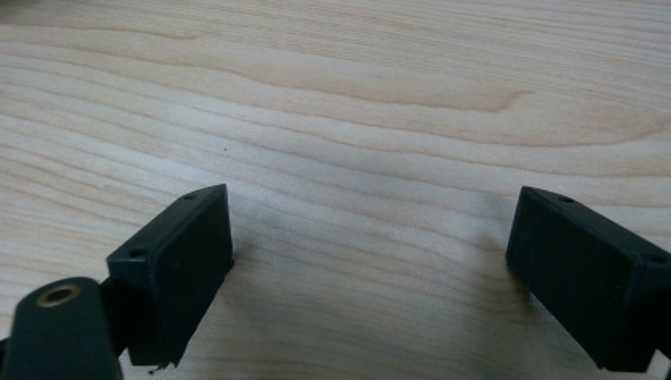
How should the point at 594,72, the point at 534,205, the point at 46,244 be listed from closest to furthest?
1. the point at 534,205
2. the point at 46,244
3. the point at 594,72

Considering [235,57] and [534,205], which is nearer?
[534,205]

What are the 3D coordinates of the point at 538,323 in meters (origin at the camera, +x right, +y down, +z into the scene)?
(0.055, 0.036, 0.092)

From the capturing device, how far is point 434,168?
11.4 cm

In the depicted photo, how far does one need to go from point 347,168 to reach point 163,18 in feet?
0.367

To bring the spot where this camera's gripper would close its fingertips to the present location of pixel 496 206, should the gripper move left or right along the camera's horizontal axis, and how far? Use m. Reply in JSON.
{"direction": "right", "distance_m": 0.042}

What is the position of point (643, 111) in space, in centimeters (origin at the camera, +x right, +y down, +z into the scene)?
(11.3, -2.8, 12.5)

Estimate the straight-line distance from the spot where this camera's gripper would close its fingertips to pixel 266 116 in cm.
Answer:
4.9

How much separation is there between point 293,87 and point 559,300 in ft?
0.350

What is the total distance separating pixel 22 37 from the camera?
0.146m

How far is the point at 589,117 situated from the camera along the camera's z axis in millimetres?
123

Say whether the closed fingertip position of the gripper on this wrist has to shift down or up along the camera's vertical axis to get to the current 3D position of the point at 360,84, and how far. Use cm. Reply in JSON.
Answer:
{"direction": "up", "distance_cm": 4.7}

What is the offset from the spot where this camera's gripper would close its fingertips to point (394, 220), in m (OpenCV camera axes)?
(0.010, 0.003, -0.007)

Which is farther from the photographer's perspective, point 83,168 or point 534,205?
point 83,168

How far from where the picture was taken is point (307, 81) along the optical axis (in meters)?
0.133

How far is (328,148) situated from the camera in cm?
11.8

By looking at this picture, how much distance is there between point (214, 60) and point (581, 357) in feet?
0.510

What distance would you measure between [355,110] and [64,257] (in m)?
0.104

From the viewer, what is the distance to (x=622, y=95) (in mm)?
128

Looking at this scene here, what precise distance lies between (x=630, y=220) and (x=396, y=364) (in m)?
0.085

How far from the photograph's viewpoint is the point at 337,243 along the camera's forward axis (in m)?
0.103

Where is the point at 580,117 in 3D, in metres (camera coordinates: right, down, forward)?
(0.089, -0.026, 0.123)

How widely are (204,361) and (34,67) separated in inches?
5.42

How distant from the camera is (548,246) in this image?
0.075 m

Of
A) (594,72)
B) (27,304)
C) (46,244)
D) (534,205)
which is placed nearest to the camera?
(27,304)

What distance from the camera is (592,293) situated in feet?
0.213
